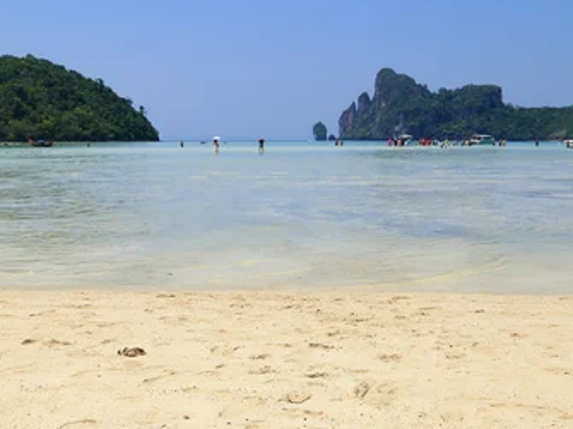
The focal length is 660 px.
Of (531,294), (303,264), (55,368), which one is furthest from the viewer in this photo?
(303,264)

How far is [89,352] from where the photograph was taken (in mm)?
4928

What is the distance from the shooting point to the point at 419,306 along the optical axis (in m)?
6.73

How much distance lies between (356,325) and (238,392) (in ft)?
6.71

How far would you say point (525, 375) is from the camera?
437cm

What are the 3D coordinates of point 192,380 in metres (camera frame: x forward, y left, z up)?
(4.28, 0.61, -1.08)

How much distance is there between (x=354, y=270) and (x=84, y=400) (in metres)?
5.62

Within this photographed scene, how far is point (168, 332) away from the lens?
5.59 meters

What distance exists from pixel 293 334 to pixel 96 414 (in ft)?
7.14

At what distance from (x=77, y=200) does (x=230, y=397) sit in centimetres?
1621

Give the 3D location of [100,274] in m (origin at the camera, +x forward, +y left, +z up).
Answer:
(8.82, 2.48, -0.80)

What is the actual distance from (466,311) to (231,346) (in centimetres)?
257

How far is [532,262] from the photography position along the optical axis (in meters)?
9.75

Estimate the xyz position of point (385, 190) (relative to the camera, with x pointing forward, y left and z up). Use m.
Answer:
(24.32, -3.62, 0.85)

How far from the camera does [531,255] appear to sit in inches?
406

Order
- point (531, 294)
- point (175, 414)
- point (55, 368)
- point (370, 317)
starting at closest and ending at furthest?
point (175, 414)
point (55, 368)
point (370, 317)
point (531, 294)

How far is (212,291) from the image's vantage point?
7.70 meters

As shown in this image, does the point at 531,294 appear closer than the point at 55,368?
No

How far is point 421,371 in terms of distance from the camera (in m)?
4.46

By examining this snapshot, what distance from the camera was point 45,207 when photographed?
17.2m

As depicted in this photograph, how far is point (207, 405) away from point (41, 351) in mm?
1811

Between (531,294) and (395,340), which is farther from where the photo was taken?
(531,294)

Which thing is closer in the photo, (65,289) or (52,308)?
(52,308)
